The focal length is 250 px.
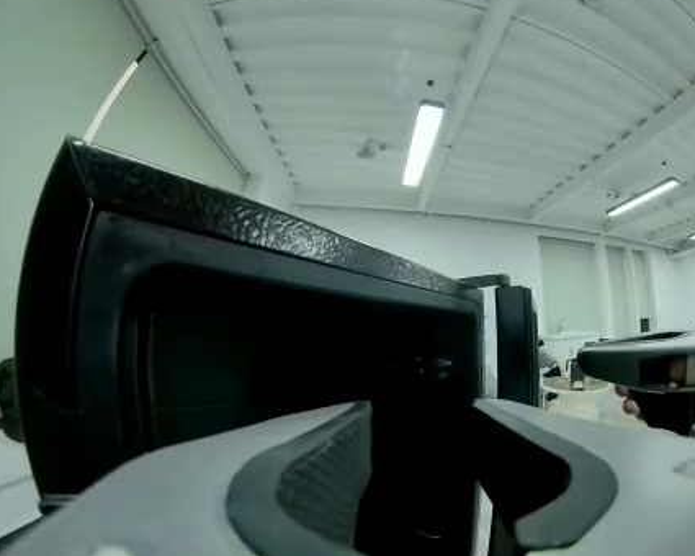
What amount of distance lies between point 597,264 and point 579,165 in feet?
7.47

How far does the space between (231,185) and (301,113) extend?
3.476ft

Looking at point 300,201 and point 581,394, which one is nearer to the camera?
point 581,394

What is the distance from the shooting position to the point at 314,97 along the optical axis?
81.98 inches

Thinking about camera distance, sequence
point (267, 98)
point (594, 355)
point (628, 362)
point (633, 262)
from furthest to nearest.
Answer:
point (633, 262) → point (267, 98) → point (594, 355) → point (628, 362)

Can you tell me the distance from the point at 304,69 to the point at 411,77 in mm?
890

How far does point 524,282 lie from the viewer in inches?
128.41

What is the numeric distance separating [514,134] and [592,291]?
3.35 metres

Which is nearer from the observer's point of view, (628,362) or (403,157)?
(628,362)

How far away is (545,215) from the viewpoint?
323.4 cm

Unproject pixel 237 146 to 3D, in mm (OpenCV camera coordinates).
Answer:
(-1203, -1359, 2460)

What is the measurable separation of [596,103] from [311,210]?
3887 mm

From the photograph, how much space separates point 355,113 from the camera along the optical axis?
221.6 cm

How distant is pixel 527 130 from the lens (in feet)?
6.39

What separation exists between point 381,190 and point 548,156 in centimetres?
238.9

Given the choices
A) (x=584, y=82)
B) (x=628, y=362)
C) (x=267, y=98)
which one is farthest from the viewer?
(x=267, y=98)

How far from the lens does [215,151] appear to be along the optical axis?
2.26m

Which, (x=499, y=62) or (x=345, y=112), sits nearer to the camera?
(x=499, y=62)

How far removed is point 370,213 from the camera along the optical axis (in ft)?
12.50

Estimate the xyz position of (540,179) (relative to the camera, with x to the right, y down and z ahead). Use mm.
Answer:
(2629, -1465, 2638)

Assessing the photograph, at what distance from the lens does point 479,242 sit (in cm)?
350.7

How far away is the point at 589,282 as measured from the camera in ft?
10.07

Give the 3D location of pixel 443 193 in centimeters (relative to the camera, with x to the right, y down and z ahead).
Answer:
(148.0, -136.8, 358.8)
